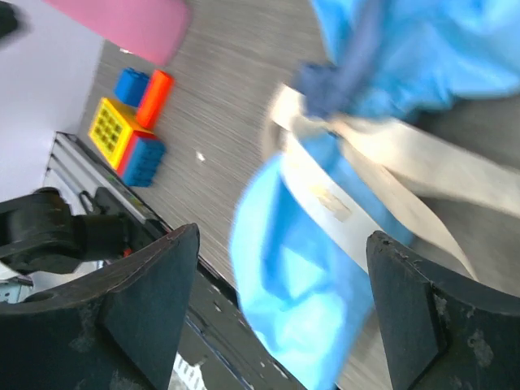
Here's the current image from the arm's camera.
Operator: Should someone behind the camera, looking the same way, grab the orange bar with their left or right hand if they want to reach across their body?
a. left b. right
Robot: b.
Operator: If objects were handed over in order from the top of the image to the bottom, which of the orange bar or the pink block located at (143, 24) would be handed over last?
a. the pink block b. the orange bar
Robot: b.
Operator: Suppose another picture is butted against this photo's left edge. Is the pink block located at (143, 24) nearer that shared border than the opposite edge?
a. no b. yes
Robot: b.
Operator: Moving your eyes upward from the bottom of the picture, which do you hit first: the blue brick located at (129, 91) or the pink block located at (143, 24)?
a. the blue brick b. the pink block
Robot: a.
